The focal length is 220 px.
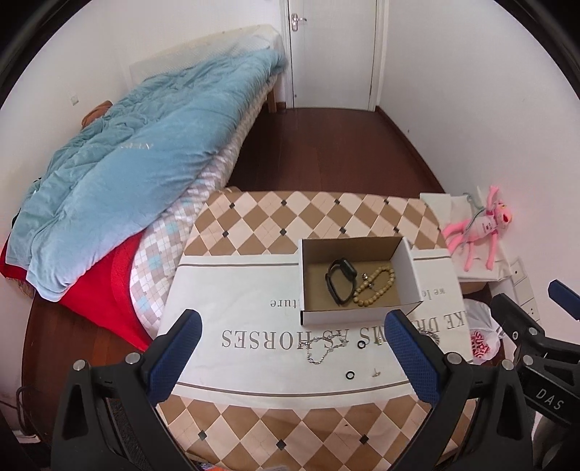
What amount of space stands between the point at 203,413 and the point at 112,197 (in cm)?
42.5

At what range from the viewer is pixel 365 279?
37.1 cm

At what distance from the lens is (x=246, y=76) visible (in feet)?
2.658

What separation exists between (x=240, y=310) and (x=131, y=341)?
42.3cm

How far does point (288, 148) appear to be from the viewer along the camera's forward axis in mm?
1472

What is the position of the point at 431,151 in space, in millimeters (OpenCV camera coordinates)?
(898, -602, 1126)

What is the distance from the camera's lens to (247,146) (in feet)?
4.980

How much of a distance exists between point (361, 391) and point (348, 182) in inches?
45.55

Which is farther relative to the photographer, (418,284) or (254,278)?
(254,278)

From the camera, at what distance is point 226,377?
0.287 metres

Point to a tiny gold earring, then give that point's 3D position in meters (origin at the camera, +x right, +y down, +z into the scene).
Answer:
(376,372), at (0.129, 0.194, 0.282)

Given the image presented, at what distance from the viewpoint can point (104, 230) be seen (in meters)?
0.319

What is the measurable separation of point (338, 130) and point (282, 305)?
170.0 centimetres

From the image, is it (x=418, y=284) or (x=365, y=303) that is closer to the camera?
(x=418, y=284)

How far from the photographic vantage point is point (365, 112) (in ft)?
6.318

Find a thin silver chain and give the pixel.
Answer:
(323, 349)

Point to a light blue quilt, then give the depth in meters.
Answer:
[127,174], 0.354 meters

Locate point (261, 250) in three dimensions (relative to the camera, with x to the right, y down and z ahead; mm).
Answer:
(-58, 8, 425)

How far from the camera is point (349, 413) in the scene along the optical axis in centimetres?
24.9

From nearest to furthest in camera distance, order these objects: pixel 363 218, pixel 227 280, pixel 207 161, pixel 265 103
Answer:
pixel 227 280
pixel 363 218
pixel 207 161
pixel 265 103
